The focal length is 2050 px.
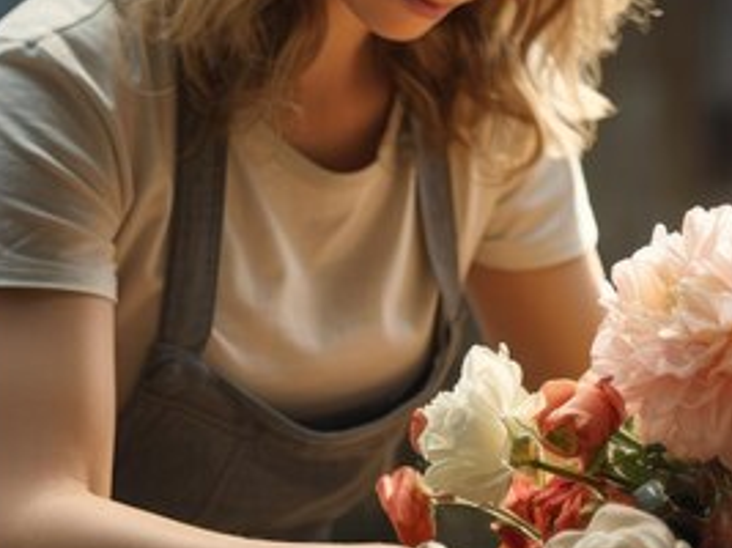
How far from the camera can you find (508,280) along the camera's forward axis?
165 cm

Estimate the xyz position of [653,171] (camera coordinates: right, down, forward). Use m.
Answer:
(0.38, -0.14, 2.73)

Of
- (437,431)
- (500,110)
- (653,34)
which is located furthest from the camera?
(653,34)

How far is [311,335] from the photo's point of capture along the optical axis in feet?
4.93

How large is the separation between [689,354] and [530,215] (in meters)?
0.69

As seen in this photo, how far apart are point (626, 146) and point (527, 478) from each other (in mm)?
1745

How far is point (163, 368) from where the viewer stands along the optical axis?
145cm

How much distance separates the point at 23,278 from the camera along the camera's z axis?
4.14ft

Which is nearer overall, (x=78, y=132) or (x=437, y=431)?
(x=437, y=431)

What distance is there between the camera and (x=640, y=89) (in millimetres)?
2725

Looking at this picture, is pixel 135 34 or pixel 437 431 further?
pixel 135 34

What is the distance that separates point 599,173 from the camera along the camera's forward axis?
2724 millimetres

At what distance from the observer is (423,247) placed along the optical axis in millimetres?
1596

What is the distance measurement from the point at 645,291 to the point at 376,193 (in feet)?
2.00

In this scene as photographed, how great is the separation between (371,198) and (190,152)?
180mm

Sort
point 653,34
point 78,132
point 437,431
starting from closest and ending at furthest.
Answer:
point 437,431, point 78,132, point 653,34

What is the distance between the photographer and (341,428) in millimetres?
1540

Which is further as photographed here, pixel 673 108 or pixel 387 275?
pixel 673 108

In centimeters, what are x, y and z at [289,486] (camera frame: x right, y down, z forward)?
(-6, 16, 154)

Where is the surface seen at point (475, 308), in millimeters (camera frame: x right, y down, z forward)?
(91, 28, 1702)

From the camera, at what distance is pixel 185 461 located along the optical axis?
1.50m

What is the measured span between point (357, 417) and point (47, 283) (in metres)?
0.36

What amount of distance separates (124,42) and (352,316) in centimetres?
27
